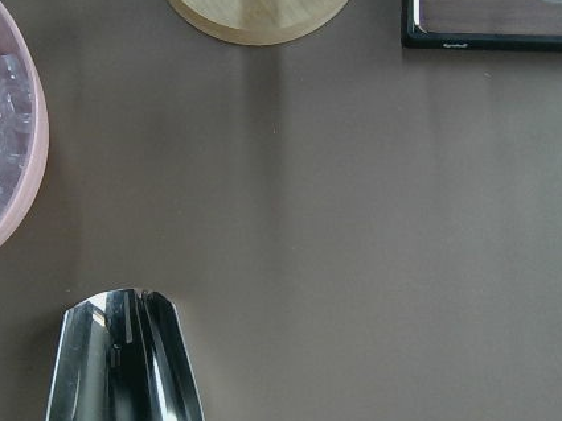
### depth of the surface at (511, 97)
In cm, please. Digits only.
42.3

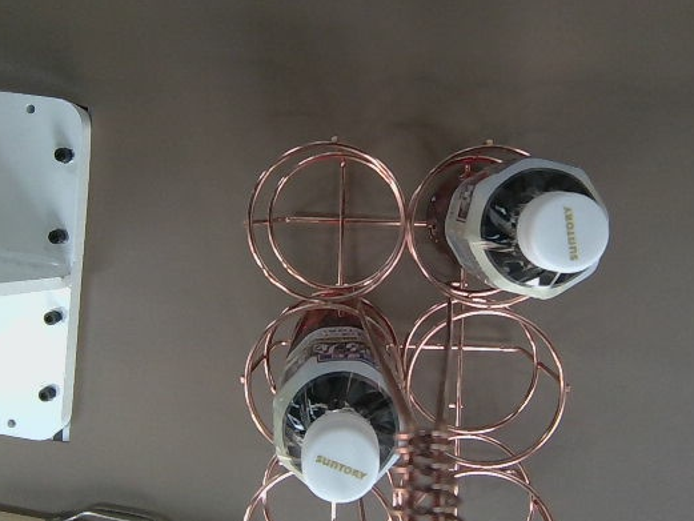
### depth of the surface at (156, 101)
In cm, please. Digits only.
45.0

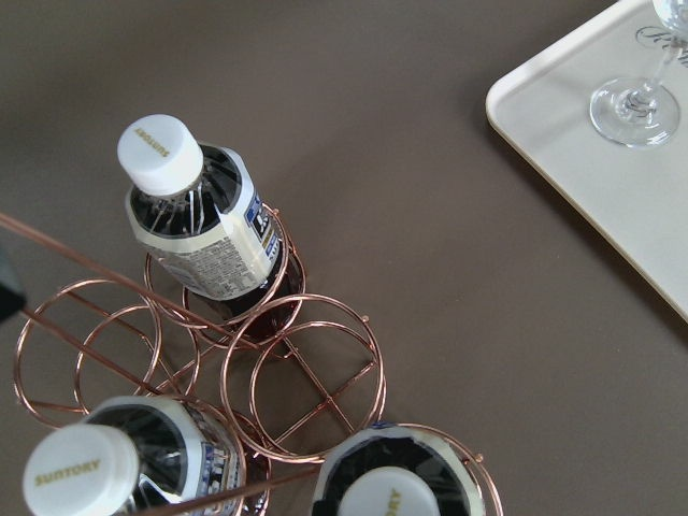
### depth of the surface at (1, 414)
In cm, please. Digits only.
39.4

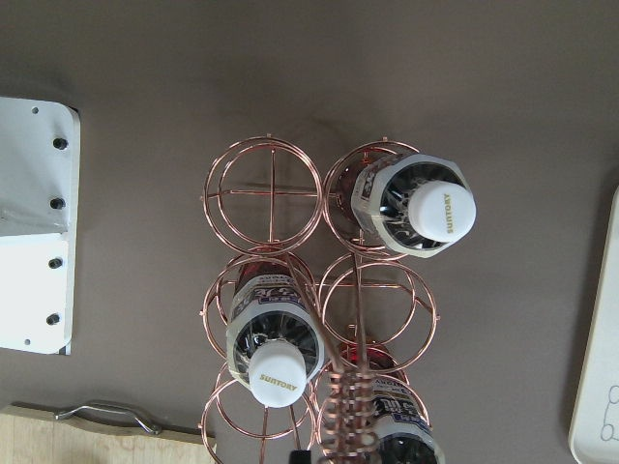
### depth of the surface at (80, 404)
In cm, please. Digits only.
48.8

